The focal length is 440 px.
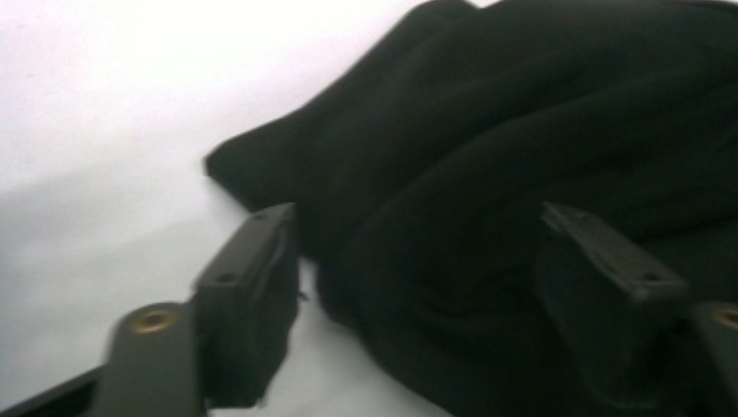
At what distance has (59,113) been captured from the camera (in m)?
0.15

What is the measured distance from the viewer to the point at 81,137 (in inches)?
5.89

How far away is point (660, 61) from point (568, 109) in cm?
4.2

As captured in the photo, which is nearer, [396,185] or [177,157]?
[396,185]

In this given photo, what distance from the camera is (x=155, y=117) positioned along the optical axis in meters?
0.16

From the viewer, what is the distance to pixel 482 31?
161mm

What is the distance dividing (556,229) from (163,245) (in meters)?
0.11

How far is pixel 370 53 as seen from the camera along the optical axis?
0.18 metres

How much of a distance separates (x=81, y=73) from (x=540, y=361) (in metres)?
0.18

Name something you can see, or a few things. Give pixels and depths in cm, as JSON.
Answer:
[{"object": "bunched black cloth", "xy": [552, 169], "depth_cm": 12.6}]

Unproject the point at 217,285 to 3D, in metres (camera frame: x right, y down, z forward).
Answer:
(-0.023, 0.012, 0.065)

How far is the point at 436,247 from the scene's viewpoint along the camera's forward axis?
0.371 ft

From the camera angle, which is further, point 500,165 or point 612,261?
point 500,165

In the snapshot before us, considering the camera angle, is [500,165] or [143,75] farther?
[143,75]

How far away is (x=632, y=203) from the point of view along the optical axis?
0.13 metres

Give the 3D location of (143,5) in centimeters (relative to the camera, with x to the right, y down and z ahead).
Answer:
(-9.5, -8.6, 18.3)

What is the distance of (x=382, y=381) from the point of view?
0.12 metres

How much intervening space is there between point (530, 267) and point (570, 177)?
1.35 inches
